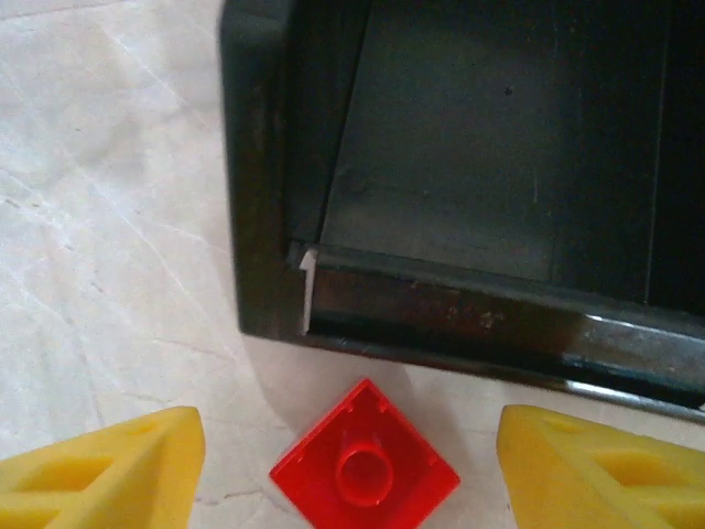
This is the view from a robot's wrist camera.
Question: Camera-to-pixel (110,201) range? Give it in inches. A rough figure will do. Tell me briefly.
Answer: 5in from the camera.

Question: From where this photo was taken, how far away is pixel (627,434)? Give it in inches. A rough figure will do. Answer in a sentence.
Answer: That's 3in.

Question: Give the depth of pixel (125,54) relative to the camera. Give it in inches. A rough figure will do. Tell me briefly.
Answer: Looks like 6in.

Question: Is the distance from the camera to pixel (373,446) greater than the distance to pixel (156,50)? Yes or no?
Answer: No

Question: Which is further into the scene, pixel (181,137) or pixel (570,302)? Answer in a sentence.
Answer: Pixel (181,137) is more distant.

